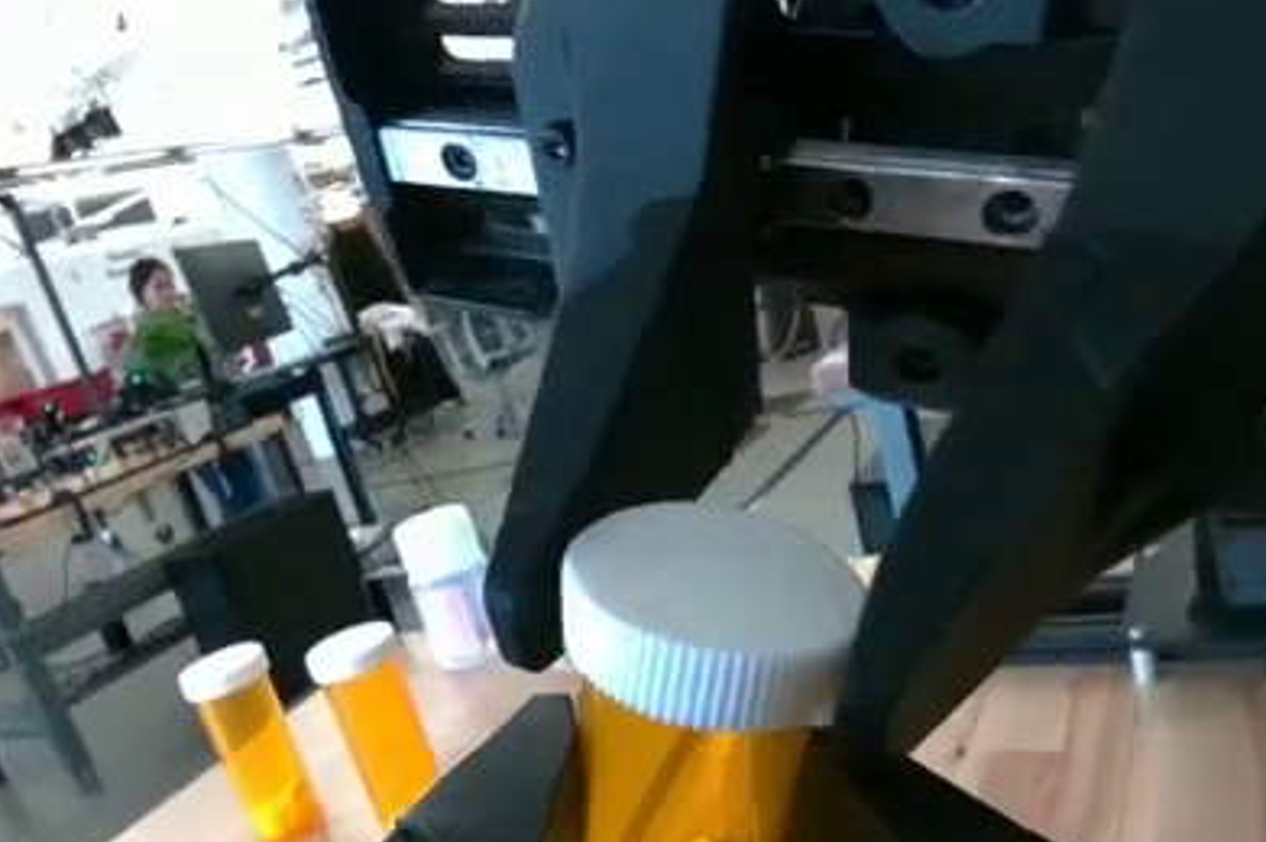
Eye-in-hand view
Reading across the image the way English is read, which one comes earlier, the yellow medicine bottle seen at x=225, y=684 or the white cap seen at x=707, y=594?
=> The yellow medicine bottle
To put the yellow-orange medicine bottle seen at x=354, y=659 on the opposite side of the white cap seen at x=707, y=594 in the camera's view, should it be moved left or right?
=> Right
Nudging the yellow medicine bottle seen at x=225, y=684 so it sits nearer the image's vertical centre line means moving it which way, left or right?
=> Right
